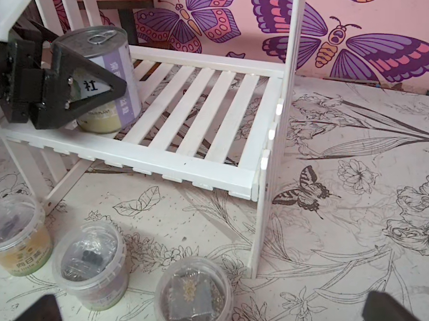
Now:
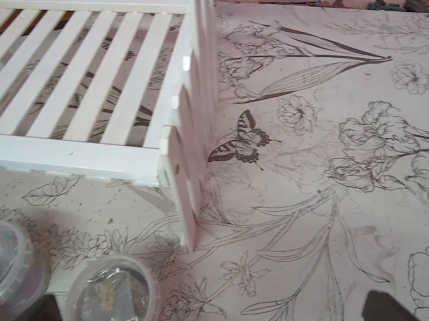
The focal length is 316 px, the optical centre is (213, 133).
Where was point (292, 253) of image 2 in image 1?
[348, 297]
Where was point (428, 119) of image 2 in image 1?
out of view
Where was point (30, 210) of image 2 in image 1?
[118, 218]
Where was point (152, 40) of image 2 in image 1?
[242, 93]
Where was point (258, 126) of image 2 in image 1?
[319, 180]
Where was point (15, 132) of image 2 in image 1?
[140, 143]
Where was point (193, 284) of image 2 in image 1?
[254, 306]
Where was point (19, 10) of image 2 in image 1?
[140, 60]
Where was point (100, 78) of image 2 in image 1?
[203, 115]
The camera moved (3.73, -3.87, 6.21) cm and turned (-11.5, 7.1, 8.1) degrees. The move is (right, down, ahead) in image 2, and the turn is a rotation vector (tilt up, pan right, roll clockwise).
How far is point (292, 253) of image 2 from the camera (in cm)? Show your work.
In image 1: (348, 297)
Lens distortion: small, but non-square pixels can throw off triangulation
Depth by eye ≈ 31.2 cm
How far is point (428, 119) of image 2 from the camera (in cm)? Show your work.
In image 1: out of view, so can't triangulate
Depth by eye ≈ 39.9 cm
